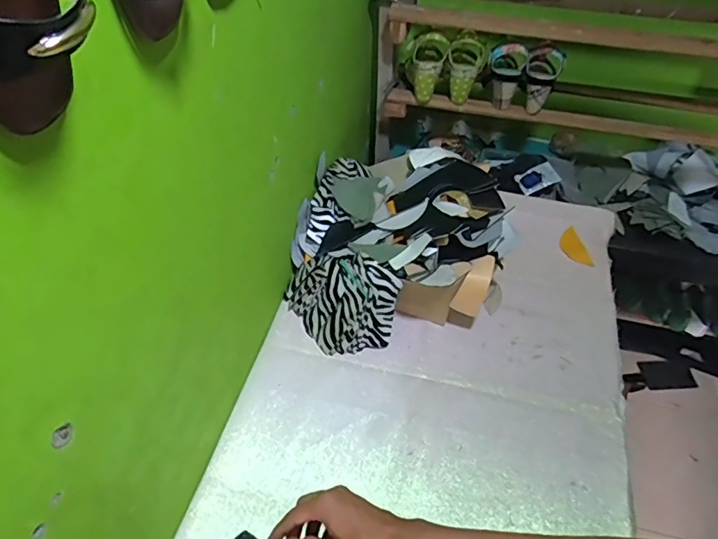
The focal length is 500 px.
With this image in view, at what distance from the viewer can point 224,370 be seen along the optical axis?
0.729m

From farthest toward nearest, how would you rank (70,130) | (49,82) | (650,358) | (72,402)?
1. (650,358)
2. (72,402)
3. (70,130)
4. (49,82)

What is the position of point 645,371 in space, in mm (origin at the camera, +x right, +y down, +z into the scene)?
(947, 337, 1656)

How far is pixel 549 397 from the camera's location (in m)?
0.814

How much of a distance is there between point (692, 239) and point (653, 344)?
2.055ft

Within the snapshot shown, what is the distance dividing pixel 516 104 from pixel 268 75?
681mm

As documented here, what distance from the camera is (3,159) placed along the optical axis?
299 millimetres

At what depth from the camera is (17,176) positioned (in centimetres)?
31.2

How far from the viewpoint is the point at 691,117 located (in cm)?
112.3

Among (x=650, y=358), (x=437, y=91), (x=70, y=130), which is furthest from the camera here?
(x=650, y=358)

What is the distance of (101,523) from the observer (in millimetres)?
490

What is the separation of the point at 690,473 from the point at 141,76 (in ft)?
5.541

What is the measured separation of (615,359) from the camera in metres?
0.869

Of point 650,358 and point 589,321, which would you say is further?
point 650,358

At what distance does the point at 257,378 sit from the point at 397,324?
25.7cm

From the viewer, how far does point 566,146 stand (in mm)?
1407

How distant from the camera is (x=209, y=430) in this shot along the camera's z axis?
720 millimetres

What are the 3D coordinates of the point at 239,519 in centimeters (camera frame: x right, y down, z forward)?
(-16.2, 33.9, 68.1)

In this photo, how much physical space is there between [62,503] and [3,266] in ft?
0.762

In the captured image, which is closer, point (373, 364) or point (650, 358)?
point (373, 364)

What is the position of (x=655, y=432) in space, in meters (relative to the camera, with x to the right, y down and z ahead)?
(0.888, 0.487, 1.500)

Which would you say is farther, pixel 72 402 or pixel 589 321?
pixel 589 321

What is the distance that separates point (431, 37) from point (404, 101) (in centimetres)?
16.3
